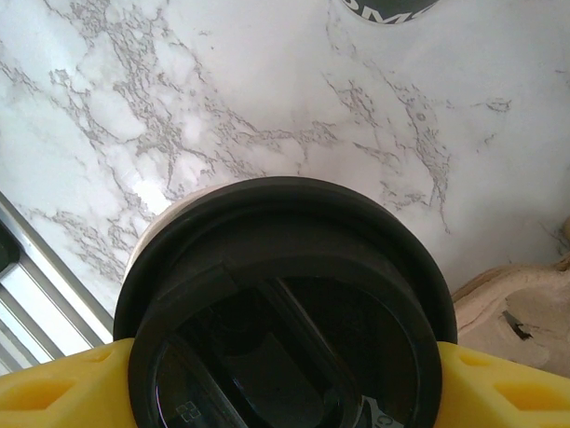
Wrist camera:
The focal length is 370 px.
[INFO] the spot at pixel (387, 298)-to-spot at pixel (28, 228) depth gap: 16.8 centimetres
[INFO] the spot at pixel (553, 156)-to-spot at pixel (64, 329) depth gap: 3.7 centimetres
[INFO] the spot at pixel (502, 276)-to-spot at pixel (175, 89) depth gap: 4.9 centimetres
